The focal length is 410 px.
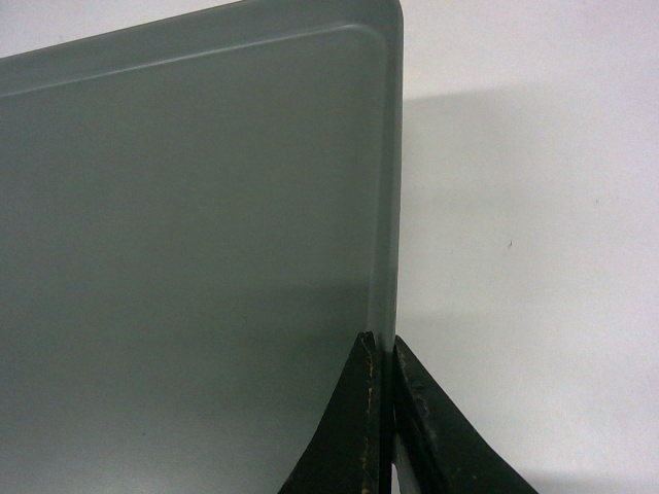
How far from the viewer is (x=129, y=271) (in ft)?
0.47

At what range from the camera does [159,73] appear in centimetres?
19.3

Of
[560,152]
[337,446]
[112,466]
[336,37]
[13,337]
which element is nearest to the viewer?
[337,446]

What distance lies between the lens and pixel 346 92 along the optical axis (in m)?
0.16

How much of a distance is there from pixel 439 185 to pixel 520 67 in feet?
0.34

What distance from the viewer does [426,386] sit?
0.08 m

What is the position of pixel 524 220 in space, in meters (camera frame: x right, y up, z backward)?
(0.104, 0.018, -0.229)

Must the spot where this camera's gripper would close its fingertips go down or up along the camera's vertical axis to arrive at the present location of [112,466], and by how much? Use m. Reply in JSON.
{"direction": "down", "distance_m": 0.035}

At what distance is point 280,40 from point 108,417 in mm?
160

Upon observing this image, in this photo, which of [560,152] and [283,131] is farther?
[560,152]

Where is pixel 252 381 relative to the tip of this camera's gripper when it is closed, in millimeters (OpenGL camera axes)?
(-32, -12, -11)

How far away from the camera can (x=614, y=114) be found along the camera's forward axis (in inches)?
9.52

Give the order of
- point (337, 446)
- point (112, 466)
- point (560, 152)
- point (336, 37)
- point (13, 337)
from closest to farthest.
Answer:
point (337, 446) → point (112, 466) → point (13, 337) → point (336, 37) → point (560, 152)

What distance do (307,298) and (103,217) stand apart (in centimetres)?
9.4

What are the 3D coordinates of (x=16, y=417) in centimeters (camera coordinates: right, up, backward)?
(-9.9, -5.1, -12.7)

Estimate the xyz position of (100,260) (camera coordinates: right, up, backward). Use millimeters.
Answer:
(-85, -3, -148)

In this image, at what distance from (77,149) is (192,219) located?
8.2 cm

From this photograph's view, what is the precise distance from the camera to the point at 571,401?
18.7 centimetres

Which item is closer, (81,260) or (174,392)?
(174,392)

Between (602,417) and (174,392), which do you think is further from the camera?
(602,417)

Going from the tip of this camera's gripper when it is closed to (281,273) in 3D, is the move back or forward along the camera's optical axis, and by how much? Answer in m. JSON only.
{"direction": "forward", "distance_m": 0.025}

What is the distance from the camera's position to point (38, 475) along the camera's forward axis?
11.5cm

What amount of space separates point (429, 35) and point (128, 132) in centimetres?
23.2

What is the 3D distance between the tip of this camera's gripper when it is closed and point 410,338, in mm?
124

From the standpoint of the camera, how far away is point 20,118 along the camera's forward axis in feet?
0.68

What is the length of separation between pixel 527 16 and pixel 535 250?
0.596 ft

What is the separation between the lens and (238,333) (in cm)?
12.0
